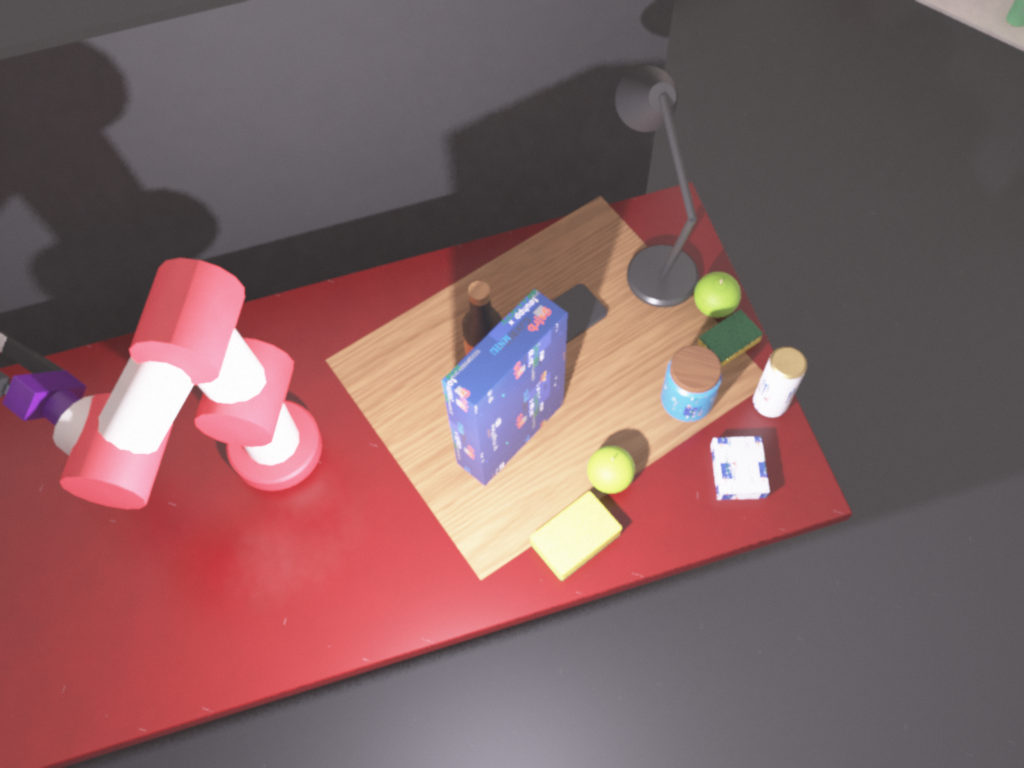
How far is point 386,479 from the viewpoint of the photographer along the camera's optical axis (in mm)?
1563

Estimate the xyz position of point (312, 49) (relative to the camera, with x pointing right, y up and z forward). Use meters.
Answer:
(-0.293, 0.492, 1.532)

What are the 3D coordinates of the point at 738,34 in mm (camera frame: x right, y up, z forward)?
(601, 928, 2768)

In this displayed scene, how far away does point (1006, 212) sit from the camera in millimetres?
2491

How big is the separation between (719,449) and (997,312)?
1.176 metres

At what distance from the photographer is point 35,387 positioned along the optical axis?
1.324 meters

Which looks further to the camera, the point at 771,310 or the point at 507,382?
the point at 771,310

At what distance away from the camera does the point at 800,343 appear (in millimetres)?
2344

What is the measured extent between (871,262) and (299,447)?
4.936 feet

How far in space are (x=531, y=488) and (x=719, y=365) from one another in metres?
0.330

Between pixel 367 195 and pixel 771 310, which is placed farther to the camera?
pixel 771 310

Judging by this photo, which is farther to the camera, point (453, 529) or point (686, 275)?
point (686, 275)

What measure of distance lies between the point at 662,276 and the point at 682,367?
0.230m

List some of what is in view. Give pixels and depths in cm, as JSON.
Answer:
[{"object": "box", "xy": [507, 386], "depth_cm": 135.7}, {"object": "can", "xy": [779, 381], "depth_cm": 149.0}]

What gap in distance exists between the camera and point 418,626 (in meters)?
1.462

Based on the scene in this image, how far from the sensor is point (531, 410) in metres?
1.502

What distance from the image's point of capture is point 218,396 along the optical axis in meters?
1.341

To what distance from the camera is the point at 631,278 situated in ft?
5.548
